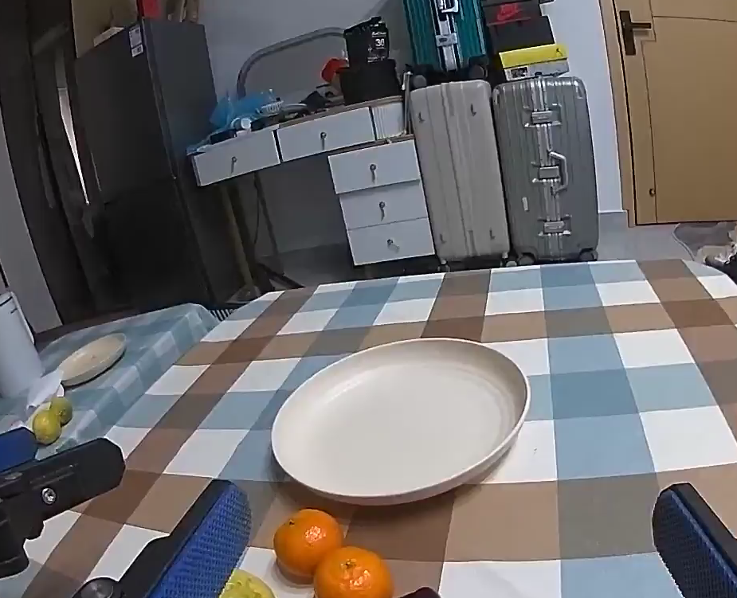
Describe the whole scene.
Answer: A gripper's blue-padded fingers reach over a table with a checked blue, brown and white cloth, where an empty cream plate sits near two orange citrus fruits. Behind it are a white desk with drawers, stacked suitcases, a dark fridge and a wooden door. A second table on the left holds another plate and some yellow-green fruit.
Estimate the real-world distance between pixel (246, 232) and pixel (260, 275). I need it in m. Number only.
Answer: 0.26
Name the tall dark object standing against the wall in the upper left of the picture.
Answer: A dark refrigerator
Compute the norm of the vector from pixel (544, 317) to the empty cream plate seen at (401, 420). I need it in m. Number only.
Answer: 0.21
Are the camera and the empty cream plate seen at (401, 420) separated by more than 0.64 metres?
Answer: nope
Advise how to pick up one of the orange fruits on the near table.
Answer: Close the fingers gently around its sides so that the soft fruit isn't squashed and its neighbour isn't knocked away.
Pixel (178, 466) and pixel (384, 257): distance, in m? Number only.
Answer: 1.81
